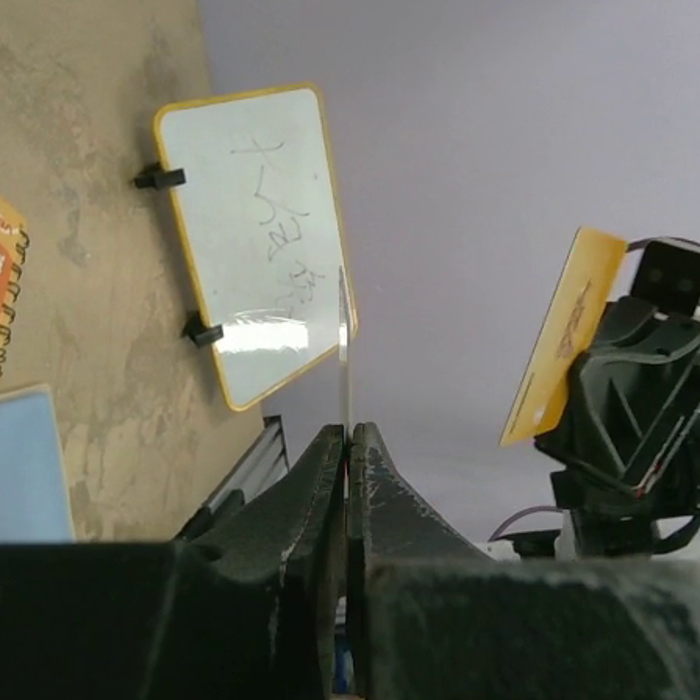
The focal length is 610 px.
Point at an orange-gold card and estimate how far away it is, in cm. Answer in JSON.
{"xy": [588, 272], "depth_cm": 21.8}
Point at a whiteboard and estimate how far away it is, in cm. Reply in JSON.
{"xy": [255, 207], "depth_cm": 60.0}
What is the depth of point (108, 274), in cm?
45.6
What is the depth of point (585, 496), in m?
0.392
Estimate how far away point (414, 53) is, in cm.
73.5
